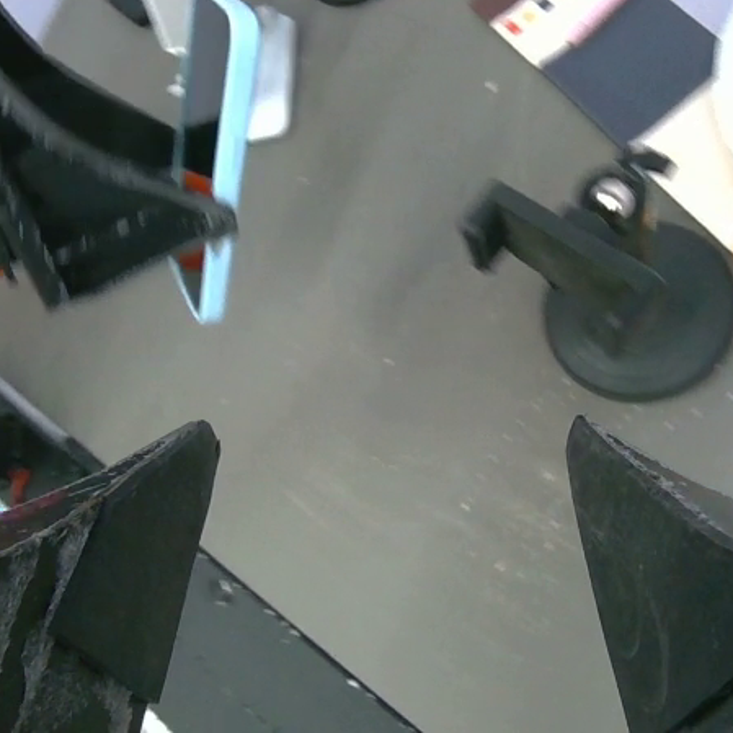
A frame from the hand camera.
Would a move to the left bring the gripper in line with the patterned placemat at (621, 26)?
no

From the fingertips, how far forward (along the gripper axis) is the patterned placemat? Round it. Reply in plain English.
36cm more.

